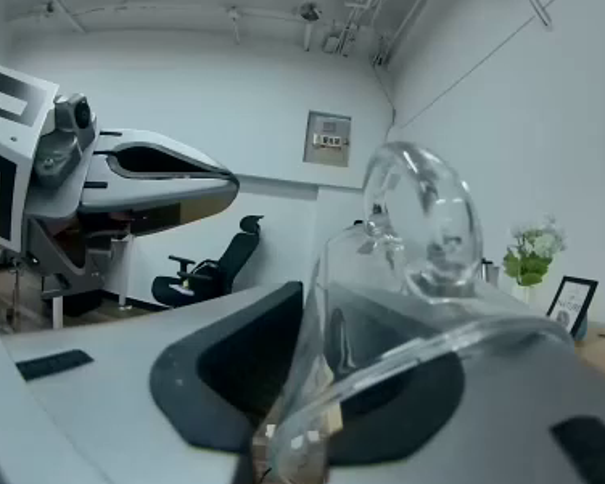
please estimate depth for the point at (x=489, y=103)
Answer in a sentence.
From the lens, the point at (x=489, y=103) is about 1.010 meters away.
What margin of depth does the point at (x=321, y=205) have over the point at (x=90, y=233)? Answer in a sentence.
The distance from the camera to the point at (x=321, y=205) exceeds that to the point at (x=90, y=233) by 2.143 meters.
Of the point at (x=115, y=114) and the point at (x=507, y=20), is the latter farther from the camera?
no
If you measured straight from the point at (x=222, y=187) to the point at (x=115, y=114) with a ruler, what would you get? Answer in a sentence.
The real-world distance between the point at (x=222, y=187) and the point at (x=115, y=114) is approximately 2.877 meters.
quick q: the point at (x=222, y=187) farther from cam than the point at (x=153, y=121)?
no
